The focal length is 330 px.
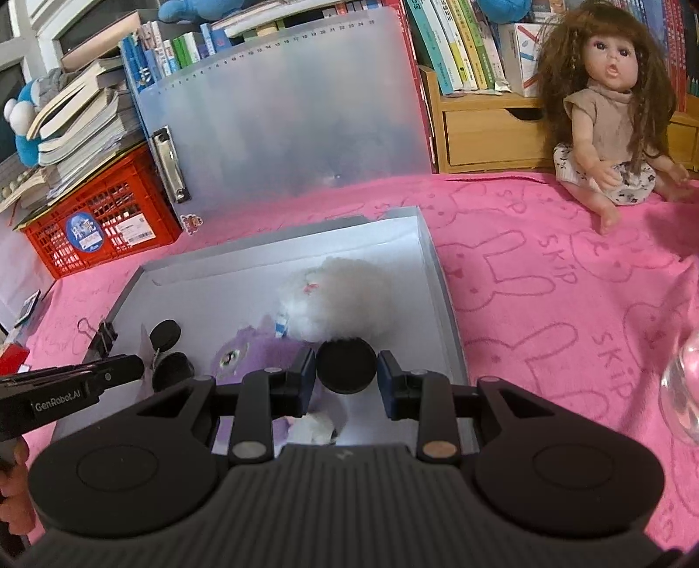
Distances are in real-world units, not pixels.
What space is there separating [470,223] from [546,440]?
254 millimetres

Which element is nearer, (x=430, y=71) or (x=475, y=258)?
(x=475, y=258)

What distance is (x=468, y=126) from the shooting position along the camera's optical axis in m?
0.329

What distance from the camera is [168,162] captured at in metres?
0.333

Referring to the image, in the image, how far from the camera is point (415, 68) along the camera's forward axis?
0.937 feet

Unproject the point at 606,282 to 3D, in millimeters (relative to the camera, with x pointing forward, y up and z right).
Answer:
(194, -3, 202)

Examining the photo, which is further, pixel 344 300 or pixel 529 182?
pixel 529 182

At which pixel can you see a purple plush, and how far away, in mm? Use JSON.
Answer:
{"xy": [257, 354], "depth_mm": 177}

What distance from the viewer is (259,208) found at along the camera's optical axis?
0.380m

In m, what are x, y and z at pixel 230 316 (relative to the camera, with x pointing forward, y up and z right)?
(0.256, -0.031, -0.095)

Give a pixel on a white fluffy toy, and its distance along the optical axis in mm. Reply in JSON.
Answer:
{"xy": [336, 297], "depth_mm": 173}

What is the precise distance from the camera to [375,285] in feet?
0.618

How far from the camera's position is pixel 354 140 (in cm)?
33.9

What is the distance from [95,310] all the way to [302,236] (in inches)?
12.02

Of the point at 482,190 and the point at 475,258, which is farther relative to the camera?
the point at 482,190

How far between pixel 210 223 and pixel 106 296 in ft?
0.601

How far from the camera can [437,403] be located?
76 millimetres

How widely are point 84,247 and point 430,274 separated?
55.3 cm

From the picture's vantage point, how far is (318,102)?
31.6cm

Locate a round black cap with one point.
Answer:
(346, 367)
